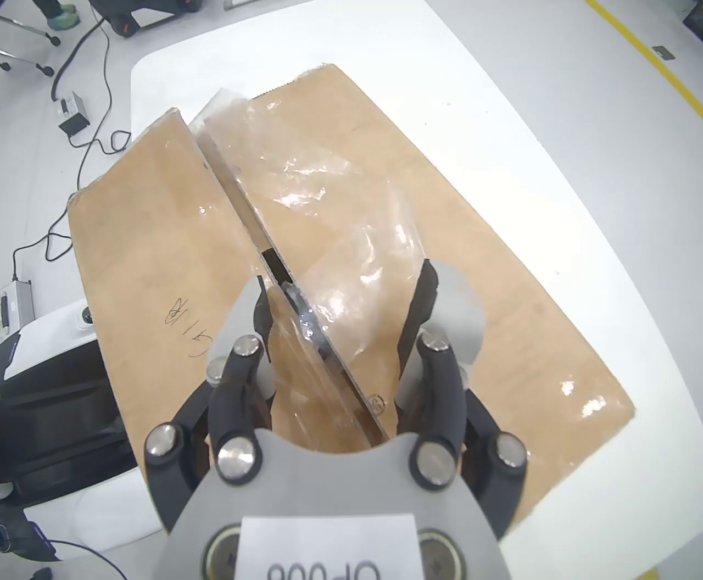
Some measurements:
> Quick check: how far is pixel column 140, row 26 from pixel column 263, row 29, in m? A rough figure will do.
around 1.80 m
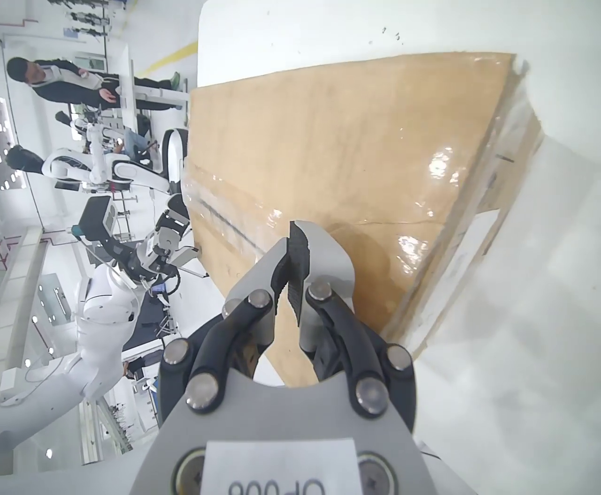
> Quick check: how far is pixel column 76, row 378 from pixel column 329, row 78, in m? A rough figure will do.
around 0.74 m
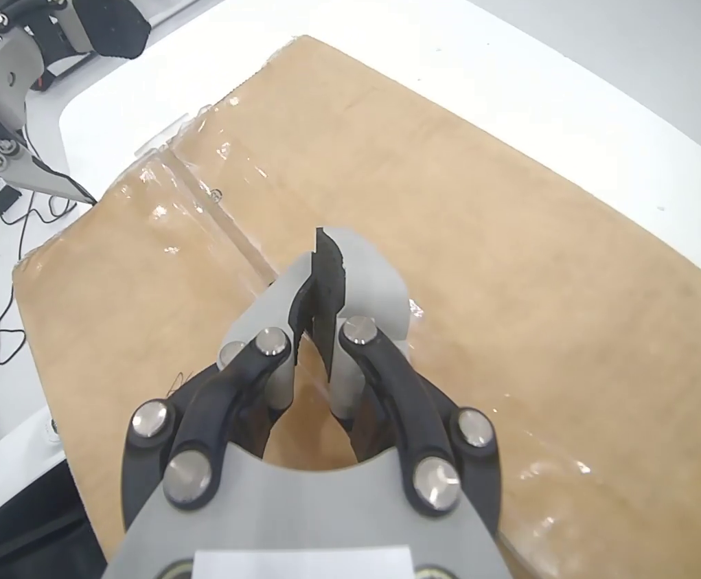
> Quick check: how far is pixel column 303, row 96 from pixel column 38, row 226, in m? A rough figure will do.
around 1.58 m
